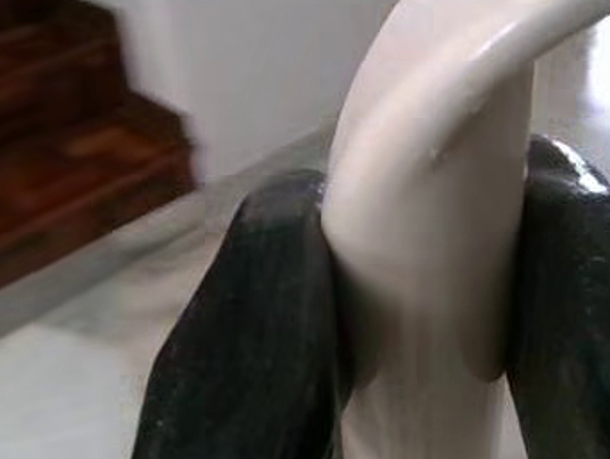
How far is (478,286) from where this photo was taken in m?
0.073

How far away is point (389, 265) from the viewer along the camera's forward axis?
7.1cm

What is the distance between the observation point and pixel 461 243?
6.8 cm

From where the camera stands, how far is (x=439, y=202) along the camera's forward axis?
0.213 feet

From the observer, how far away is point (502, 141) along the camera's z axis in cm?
6.3

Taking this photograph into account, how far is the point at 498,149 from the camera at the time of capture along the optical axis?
63mm

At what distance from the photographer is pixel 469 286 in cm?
7.2

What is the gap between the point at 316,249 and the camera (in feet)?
0.235

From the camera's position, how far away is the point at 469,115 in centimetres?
5.9
